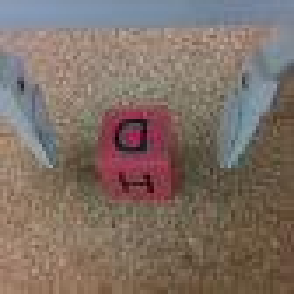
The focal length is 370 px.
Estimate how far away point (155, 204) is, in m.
0.19
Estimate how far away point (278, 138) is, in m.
0.21
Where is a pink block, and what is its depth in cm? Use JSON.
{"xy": [134, 155], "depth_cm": 16.7}
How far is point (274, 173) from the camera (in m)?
0.20
